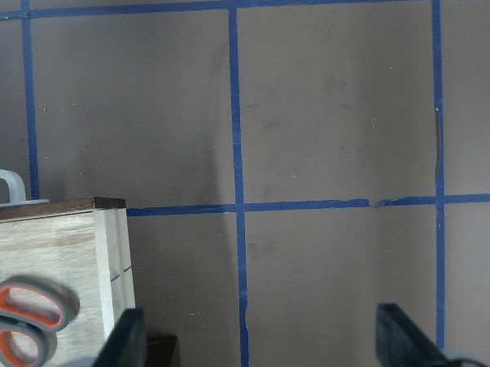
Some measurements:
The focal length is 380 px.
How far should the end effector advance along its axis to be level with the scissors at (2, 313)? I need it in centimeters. 16.5 centimeters.
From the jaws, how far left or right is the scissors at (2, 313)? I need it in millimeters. Left 214 millimeters.
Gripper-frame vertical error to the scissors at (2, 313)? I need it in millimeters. Down 82 millimeters.
